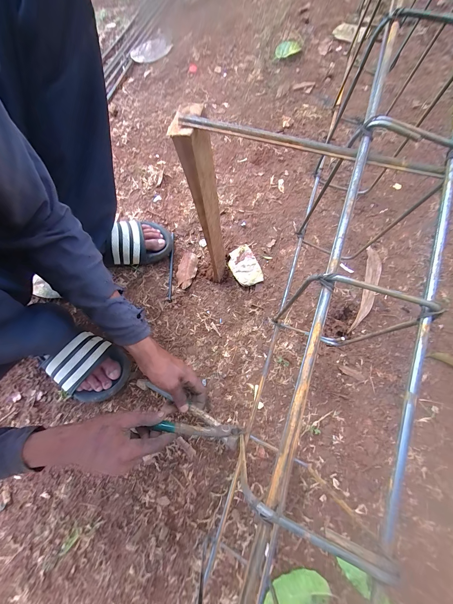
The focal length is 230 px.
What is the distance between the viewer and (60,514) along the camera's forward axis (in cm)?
41.5

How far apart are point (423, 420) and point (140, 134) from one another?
1054mm

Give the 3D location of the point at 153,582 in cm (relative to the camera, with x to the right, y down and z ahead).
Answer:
(-12.2, 47.1, 38.4)

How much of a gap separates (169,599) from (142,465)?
200mm

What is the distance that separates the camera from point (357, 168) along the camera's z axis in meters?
0.222

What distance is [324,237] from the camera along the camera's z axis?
598 mm

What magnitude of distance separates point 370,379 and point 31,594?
719 mm

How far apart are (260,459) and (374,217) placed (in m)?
0.657

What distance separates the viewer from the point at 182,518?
41.2 cm

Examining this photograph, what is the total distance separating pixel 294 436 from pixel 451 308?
23.91 inches

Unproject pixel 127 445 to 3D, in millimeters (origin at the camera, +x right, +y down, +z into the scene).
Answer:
(-137, 200, 318)

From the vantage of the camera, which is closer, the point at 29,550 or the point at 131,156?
the point at 29,550

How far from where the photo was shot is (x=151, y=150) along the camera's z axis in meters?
0.700

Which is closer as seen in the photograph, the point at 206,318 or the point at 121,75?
the point at 206,318

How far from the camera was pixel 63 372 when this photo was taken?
1.475 ft

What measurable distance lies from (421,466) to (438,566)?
14.6 cm

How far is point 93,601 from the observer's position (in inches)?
14.84

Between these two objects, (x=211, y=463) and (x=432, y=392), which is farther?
(x=432, y=392)

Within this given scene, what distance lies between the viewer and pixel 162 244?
565mm

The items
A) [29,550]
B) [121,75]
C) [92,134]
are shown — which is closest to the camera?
[92,134]

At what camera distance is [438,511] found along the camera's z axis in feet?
1.373

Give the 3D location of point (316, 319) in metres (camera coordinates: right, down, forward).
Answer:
(0.077, 0.015, 0.195)

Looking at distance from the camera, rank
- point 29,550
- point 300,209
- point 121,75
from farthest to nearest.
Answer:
point 121,75
point 300,209
point 29,550
